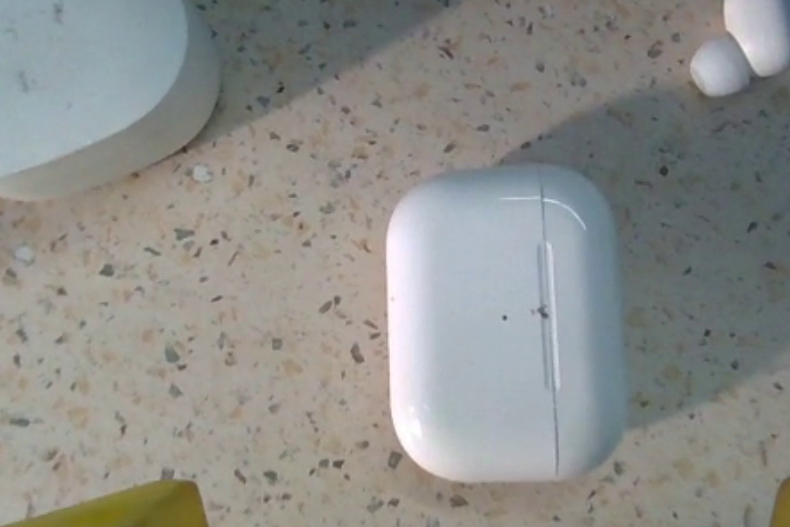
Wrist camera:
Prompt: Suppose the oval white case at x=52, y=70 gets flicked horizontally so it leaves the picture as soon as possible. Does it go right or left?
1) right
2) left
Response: 2)

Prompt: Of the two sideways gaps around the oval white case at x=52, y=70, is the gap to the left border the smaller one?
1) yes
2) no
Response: 1)

